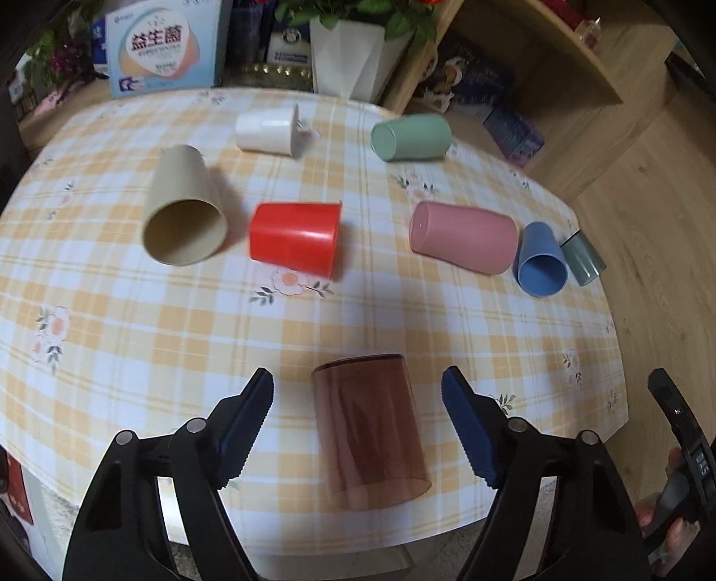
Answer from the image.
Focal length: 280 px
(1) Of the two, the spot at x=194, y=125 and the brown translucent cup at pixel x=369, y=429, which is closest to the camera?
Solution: The brown translucent cup at pixel x=369, y=429
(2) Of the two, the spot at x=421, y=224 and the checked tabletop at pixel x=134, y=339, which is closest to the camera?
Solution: The checked tabletop at pixel x=134, y=339
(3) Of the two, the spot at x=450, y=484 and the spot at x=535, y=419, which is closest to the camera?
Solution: The spot at x=450, y=484
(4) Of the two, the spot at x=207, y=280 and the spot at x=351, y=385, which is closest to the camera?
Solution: The spot at x=351, y=385
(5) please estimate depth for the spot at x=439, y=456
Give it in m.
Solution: 0.202 meters
